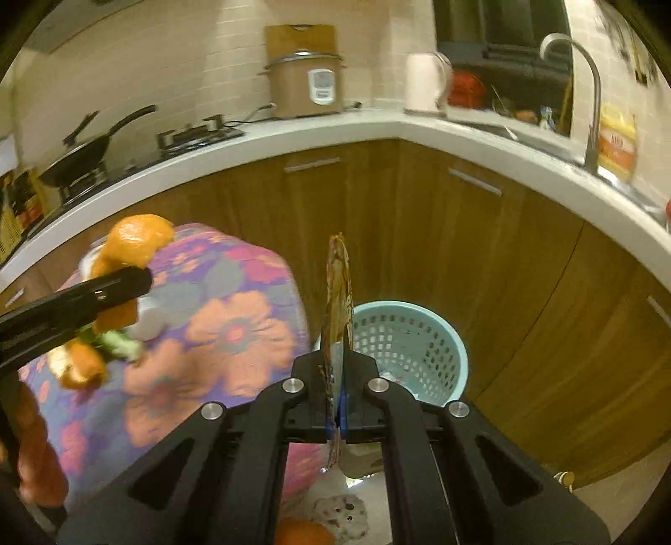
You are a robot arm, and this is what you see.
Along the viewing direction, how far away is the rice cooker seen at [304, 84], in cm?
65.3
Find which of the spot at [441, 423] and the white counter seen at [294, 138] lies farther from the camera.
white counter seen at [294, 138]
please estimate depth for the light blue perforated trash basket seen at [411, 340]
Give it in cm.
54.1
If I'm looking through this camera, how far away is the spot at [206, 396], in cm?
17.2
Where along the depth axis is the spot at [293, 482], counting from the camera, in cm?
16.1
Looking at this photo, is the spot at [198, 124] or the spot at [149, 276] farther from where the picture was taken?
spot at [198, 124]
